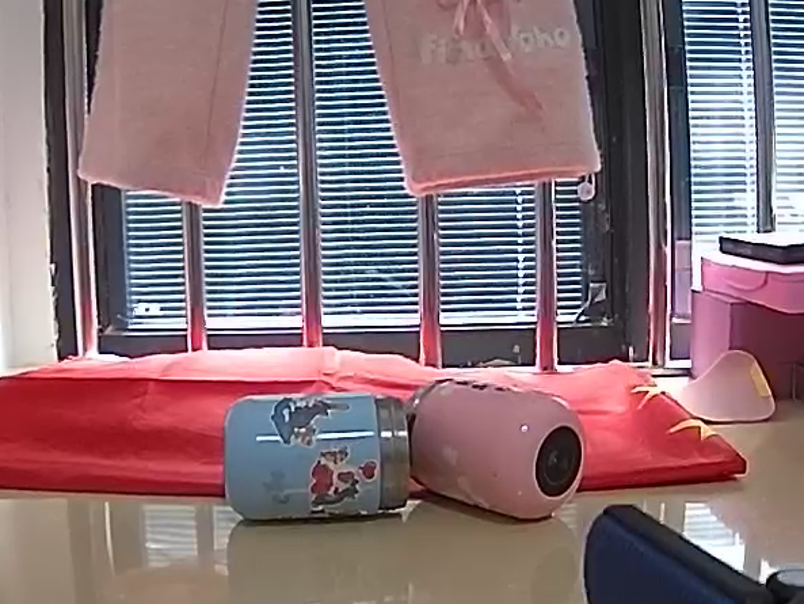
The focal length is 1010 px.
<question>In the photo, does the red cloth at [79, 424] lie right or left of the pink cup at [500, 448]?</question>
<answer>left</answer>
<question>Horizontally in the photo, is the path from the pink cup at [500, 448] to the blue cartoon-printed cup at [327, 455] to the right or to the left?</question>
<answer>left</answer>
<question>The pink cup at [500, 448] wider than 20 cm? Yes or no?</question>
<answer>No.</answer>
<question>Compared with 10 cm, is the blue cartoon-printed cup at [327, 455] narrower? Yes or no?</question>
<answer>Yes.</answer>
